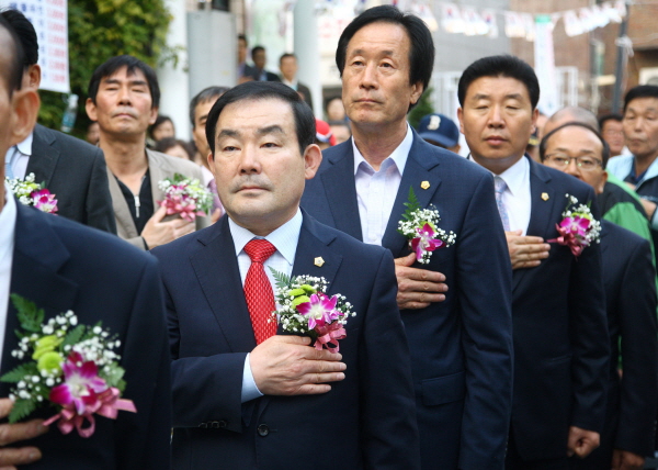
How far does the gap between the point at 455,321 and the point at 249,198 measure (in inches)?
48.3

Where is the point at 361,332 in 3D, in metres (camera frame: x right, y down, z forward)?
(0.11, 0.34, 2.99)

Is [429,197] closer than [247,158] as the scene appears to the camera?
No

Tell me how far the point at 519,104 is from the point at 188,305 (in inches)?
95.3

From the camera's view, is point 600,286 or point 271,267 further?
point 600,286

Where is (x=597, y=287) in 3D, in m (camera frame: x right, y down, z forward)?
(1.41, 0.27, 4.56)

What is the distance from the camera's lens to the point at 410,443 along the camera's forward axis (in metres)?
3.02

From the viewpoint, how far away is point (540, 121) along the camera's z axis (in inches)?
393

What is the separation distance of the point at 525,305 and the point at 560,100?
20899 mm

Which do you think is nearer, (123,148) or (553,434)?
(553,434)

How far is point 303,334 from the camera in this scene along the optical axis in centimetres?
288

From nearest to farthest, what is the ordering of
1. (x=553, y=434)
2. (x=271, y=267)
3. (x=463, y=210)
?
1. (x=271, y=267)
2. (x=463, y=210)
3. (x=553, y=434)

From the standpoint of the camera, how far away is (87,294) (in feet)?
6.77

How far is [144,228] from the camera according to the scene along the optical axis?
16.5ft

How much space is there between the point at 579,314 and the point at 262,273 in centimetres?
223

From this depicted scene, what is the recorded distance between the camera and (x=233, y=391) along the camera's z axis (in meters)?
2.79

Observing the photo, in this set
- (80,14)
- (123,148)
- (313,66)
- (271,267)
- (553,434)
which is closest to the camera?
(271,267)

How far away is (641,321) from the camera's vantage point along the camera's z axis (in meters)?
5.15

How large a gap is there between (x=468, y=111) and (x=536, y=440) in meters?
1.76

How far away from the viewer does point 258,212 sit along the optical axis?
2.99 m

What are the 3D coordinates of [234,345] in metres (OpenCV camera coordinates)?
(-0.32, 0.37, 2.93)

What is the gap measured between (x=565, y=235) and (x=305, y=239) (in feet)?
5.93

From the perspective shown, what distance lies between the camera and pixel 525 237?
434 centimetres
